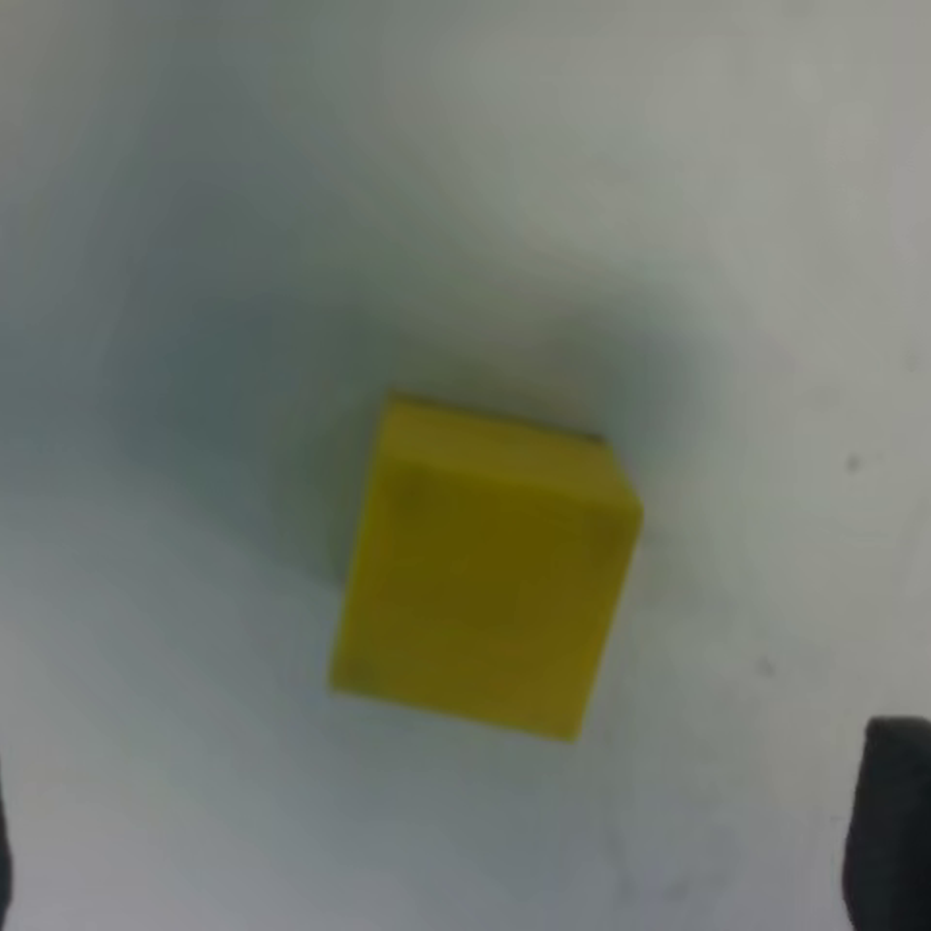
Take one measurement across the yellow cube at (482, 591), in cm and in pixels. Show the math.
Actual size ≈ 4.3 cm
Opposite edges: (455, 715), (521, 422)
Apparent size = sqrt((521 - 455)^2 + (715 - 422)^2) = 300 px
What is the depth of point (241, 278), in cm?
17.0
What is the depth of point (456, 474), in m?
0.146
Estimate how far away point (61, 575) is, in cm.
18.4
